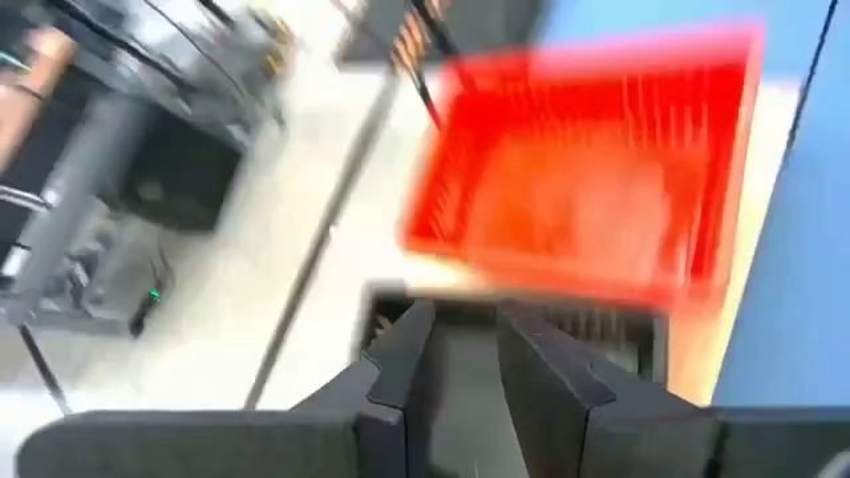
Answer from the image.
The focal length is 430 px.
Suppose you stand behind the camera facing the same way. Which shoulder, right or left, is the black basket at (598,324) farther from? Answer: Left.
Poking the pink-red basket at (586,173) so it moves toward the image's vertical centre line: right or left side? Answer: Right.
